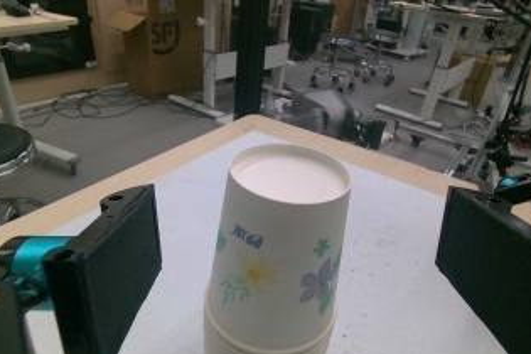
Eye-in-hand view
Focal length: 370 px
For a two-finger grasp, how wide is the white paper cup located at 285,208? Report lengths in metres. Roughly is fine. 0.05 metres
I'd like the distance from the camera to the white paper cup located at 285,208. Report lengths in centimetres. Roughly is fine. 14 centimetres
